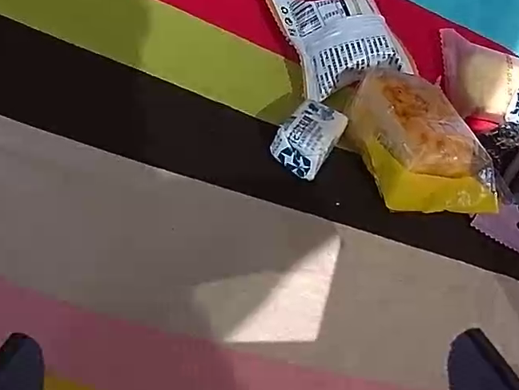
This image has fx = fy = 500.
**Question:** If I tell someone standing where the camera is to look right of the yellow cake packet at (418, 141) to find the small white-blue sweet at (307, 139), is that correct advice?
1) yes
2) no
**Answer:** 2) no

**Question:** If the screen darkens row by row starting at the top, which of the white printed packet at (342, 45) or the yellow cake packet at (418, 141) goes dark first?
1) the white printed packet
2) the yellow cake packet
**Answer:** 1) the white printed packet

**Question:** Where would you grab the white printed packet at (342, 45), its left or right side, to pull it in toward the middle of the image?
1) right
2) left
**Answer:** 2) left

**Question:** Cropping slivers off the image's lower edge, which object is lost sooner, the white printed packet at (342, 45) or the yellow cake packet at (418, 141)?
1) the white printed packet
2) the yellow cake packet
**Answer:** 2) the yellow cake packet

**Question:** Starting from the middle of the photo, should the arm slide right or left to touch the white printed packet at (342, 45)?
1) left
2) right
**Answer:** 2) right

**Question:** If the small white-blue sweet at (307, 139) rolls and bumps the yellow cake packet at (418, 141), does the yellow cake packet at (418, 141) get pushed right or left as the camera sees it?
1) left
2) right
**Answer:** 2) right

